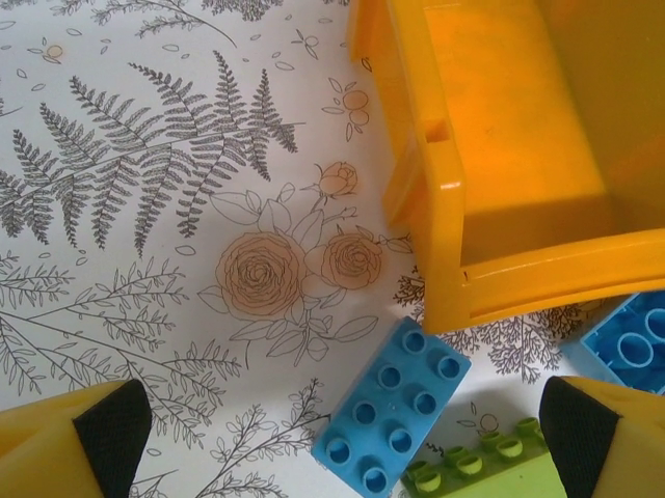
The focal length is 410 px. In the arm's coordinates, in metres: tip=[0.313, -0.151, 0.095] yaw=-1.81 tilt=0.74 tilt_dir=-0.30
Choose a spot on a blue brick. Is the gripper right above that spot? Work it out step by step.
Blue brick: at (394, 416)
Where the gripper would land: (332, 384)
Offset right in the image ≈ 0.023 m
Offset up in the image ≈ -0.012 m
Image right, in the arm's axes = (cos(yaw), sin(yaw)) = (cos(-1.81), sin(-1.81)) = (-0.237, -0.972)
Image up, in the arm's axes = (-sin(yaw), cos(yaw)) = (0.972, -0.237)
Move = offset right × image right + offset up × image up = 0.023 × (-0.237, -0.972) + (-0.012) × (0.972, -0.237) = (-0.017, -0.020) m
Goal = tip + move = (0.313, -0.151) + (-0.017, -0.020) = (0.296, -0.171) m
Distance to move = √((-0.017)² + (-0.020)²) = 0.026 m
Lined up (within 0.02 m)? 0.026 ≥ 0.02, so no
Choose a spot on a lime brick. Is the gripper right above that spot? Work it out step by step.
Lime brick: at (483, 470)
Where the gripper would land: (332, 384)
Offset right in the image ≈ 0.053 m
Offset up in the image ≈ -0.029 m
Image right, in the arm's axes = (cos(yaw), sin(yaw)) = (cos(-1.81), sin(-1.81)) = (-0.237, -0.972)
Image up, in the arm's axes = (-sin(yaw), cos(yaw)) = (0.972, -0.237)
Move = offset right × image right + offset up × image up = 0.053 × (-0.237, -0.972) + (-0.029) × (0.972, -0.237) = (-0.041, -0.045) m
Goal = tip + move = (0.313, -0.151) + (-0.041, -0.045) = (0.272, -0.196) m
Distance to move = √((-0.041)² + (-0.045)²) = 0.061 m
Lined up (within 0.02 m)? 0.061 ≥ 0.02, so no
